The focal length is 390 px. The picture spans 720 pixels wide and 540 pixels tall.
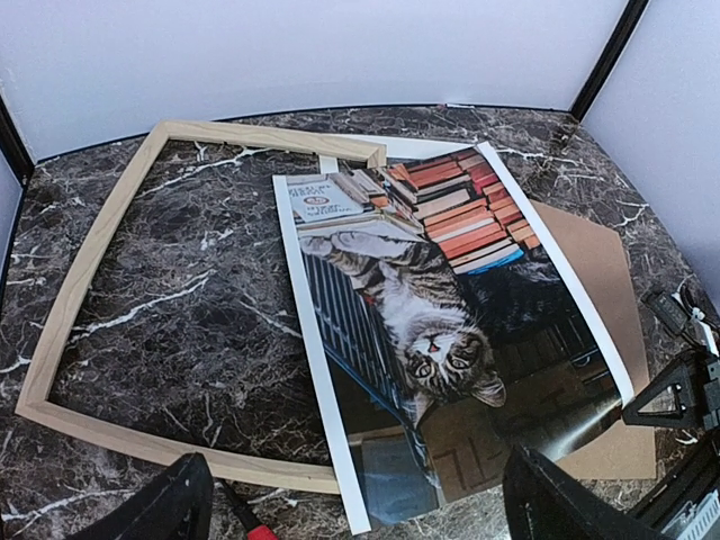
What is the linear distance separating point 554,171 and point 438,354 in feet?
1.504

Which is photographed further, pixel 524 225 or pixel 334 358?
pixel 524 225

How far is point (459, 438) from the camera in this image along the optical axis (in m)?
0.315

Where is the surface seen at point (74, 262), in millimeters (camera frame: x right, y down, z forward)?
(-304, -10, 352)

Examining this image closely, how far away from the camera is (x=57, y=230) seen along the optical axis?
15.93 inches

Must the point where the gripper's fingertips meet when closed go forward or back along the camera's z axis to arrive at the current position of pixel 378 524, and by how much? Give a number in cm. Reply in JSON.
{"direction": "forward", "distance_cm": 17.9}

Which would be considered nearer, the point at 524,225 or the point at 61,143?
the point at 524,225

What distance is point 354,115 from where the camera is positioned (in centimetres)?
60.5

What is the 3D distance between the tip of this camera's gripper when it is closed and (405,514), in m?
0.242

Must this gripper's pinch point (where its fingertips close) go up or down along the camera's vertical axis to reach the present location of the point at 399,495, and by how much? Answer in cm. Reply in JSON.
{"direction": "down", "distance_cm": 13.4}

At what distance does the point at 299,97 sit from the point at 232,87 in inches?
4.54

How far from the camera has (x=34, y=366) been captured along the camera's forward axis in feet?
0.923

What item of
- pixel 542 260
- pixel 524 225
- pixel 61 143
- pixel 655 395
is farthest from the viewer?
pixel 61 143

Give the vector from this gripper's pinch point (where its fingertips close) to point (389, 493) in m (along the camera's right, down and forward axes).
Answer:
(0.030, 0.131, 0.193)

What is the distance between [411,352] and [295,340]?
4.53 inches

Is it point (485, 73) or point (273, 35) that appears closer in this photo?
point (273, 35)

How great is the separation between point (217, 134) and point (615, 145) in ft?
2.846

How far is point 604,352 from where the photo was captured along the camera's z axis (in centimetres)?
35.0

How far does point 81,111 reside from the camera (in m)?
0.465

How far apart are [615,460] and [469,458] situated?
213 mm

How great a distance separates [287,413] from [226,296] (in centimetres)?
14.0

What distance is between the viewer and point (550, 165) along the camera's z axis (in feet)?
2.036

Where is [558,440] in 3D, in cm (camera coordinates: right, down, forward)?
(19.8, 16.1, 30.7)

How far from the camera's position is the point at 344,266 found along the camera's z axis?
0.415 meters

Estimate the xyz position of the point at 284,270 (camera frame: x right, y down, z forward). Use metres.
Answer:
(-0.073, -0.001, 0.422)

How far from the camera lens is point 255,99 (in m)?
0.573

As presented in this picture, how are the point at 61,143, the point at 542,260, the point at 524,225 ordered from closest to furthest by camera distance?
1. the point at 542,260
2. the point at 524,225
3. the point at 61,143
